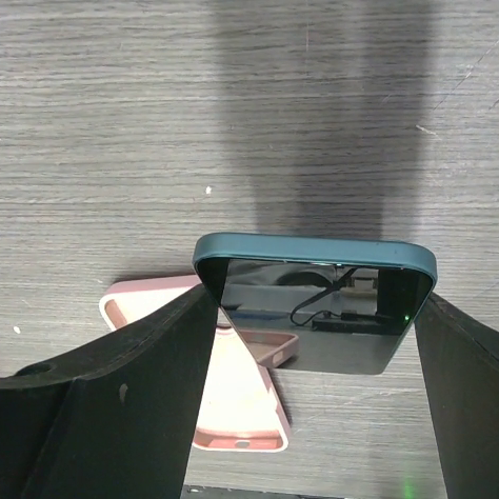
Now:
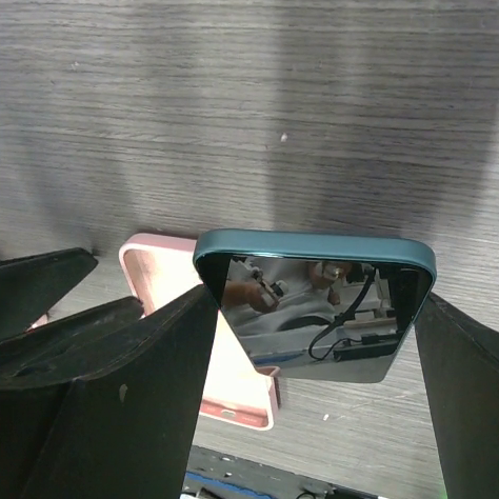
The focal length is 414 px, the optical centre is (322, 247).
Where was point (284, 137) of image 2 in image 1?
[209, 189]
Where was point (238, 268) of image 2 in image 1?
moved
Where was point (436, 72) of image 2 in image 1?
[331, 127]
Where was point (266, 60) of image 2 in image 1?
[183, 126]
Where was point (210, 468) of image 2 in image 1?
out of view
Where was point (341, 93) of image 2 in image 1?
[254, 149]
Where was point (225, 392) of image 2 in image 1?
hidden
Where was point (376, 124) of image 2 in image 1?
[288, 172]
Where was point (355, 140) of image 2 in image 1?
[272, 187]
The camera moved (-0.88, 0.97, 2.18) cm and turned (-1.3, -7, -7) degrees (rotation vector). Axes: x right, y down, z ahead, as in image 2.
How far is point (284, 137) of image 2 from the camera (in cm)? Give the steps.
Match in image 1: (209, 189)
Lens distortion: small
Without the rotation = (209, 189) rotated by (1.3, 7, 7) degrees = (270, 171)
Disparity in y = 171 - 137 = 34 px
Pixels from centre = 171 - 247 = -76 px
Depth = (focal length × move down - pixels from centre × move ahead) / disparity = (414 × 0.97 - (-76) × 2.18) / 34 = (401.58 - (-165.68)) / 34 = 567.26 / 34 = 16.7 cm
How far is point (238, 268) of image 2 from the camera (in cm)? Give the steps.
Match in image 1: it moved, so can't triangulate
Depth by eye ≈ 12.7 cm
